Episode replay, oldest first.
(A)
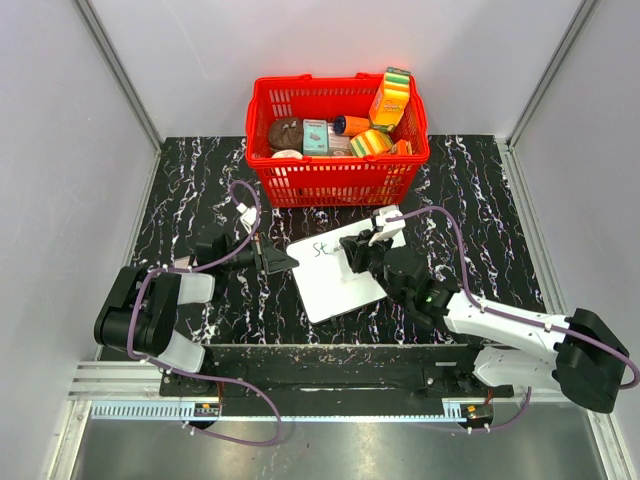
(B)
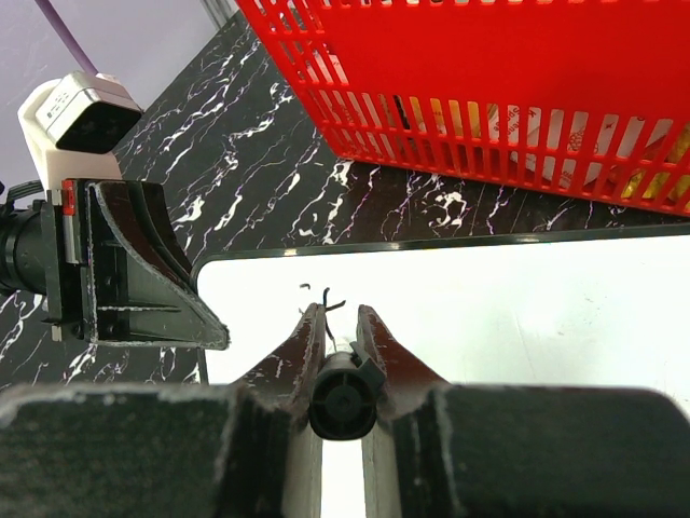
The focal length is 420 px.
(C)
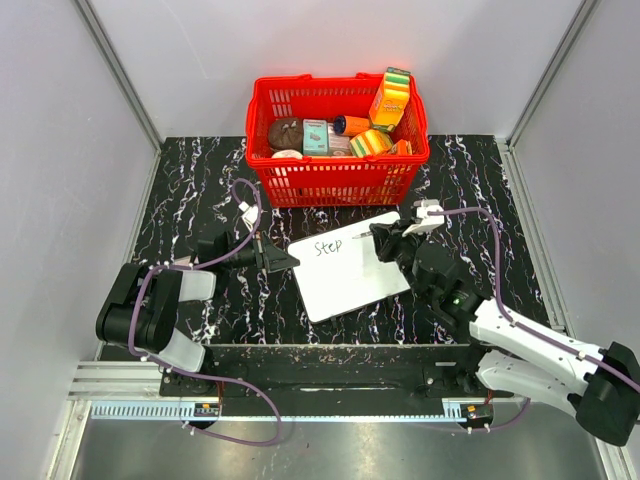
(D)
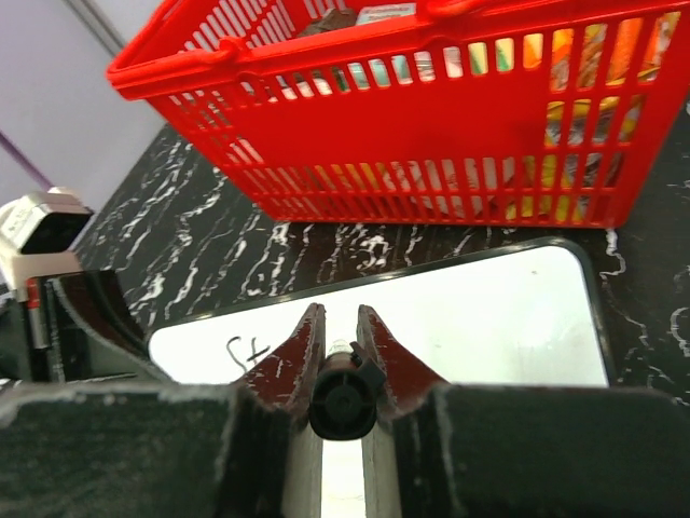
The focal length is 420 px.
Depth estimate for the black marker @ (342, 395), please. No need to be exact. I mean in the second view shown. 83 mm
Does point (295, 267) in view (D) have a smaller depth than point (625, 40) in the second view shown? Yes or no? no
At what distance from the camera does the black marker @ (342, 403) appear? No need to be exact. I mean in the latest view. 82 mm
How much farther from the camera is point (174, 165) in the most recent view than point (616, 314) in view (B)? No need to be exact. 520 mm
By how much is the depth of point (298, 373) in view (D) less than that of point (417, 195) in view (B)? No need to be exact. 336 mm
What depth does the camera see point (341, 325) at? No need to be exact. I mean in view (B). 244 mm
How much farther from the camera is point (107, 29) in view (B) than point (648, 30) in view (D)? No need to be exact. 404 mm
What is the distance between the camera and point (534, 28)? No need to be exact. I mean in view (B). 241 mm
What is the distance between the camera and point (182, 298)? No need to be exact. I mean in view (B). 254 mm
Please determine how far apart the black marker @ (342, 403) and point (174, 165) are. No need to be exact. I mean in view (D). 728 mm
